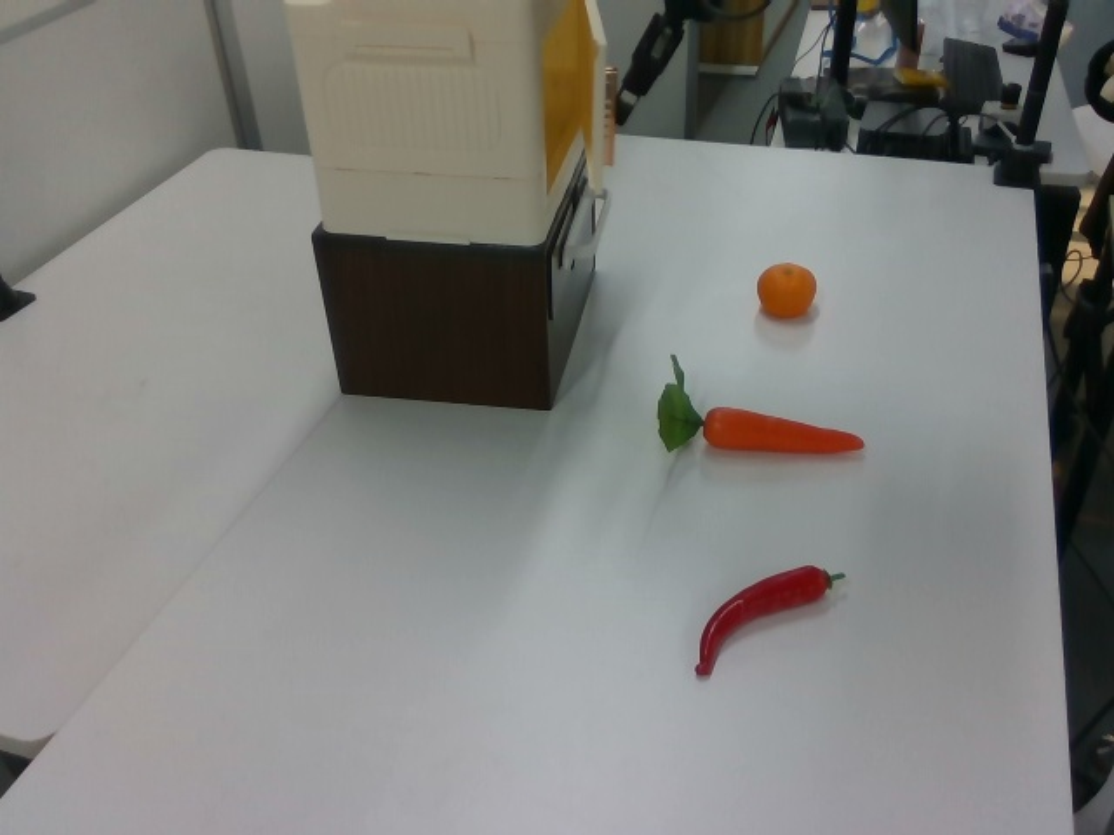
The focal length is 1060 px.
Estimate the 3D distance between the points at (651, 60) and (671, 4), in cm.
5.4
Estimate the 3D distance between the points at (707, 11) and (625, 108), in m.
0.125
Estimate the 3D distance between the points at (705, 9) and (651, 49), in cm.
6.4
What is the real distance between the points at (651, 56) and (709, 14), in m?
0.069
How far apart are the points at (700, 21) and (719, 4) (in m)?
0.023
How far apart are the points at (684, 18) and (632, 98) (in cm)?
9.7
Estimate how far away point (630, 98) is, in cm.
107.4
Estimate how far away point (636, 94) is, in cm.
106.6
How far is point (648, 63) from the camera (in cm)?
101.0
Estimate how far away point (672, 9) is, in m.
1.000
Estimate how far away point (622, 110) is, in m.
1.080
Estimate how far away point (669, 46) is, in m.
1.017
